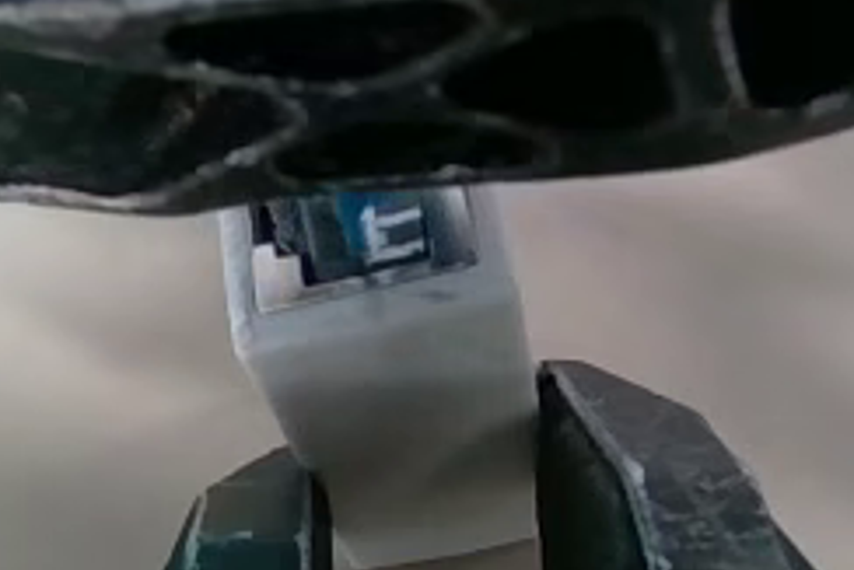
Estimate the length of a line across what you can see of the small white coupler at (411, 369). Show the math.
True span ≈ 1.7 cm
Opposite edges: (266, 399), (530, 346)
Apparent span = √((530 - 266)² + (399 - 346)²) = 269 px
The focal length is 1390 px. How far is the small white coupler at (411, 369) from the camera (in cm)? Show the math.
Depth = focal length · true span / apparent span = 1390 · 1.7 / 269 = 8.8 cm
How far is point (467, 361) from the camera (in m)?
0.09
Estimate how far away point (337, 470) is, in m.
0.09
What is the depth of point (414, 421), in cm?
9.1
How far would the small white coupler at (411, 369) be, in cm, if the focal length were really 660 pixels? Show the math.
Depth = focal length · true span / apparent span = 660 · 1.7 / 269 = 4.2 cm
